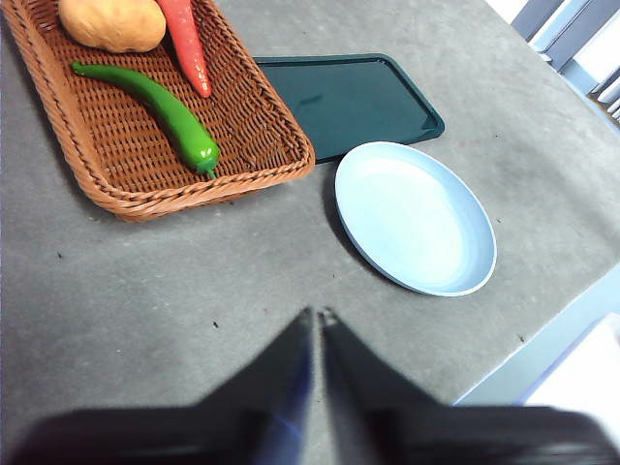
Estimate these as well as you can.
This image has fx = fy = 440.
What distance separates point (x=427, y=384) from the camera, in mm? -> Roughly 387 mm
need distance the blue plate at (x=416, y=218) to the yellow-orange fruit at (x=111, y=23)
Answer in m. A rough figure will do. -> Roughly 0.36 m
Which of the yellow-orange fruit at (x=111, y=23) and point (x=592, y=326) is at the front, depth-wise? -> The yellow-orange fruit at (x=111, y=23)
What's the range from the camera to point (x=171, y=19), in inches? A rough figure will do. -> Roughly 17 in
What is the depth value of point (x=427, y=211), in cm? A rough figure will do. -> Roughly 51 cm
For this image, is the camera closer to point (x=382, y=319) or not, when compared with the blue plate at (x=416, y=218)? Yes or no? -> Yes
